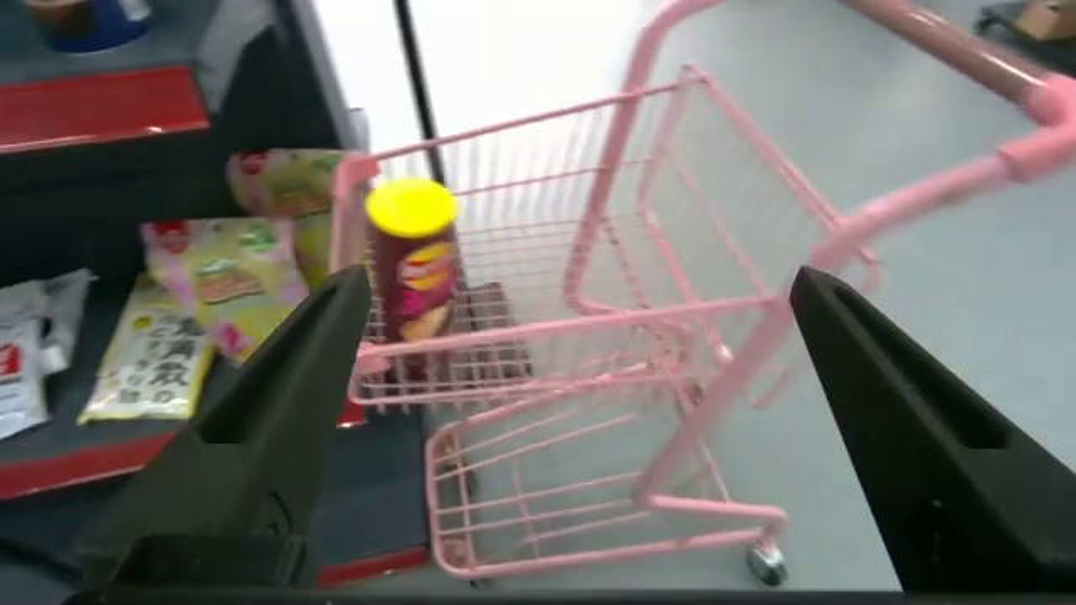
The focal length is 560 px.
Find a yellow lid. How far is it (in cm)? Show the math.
Location: (412, 209)
Edge pixels: (365, 208), (456, 208)
Size in the image = 456 - 365 = 91 px
Actual size ≈ 7.0 cm
Distance = focal length * actual size / size in the image = 560 * 7.0 / 91 = 43.1 cm
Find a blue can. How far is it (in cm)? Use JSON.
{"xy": [88, 26], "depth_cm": 36.2}
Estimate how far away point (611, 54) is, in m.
2.438
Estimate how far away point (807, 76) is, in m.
2.309
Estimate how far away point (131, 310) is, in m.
0.750
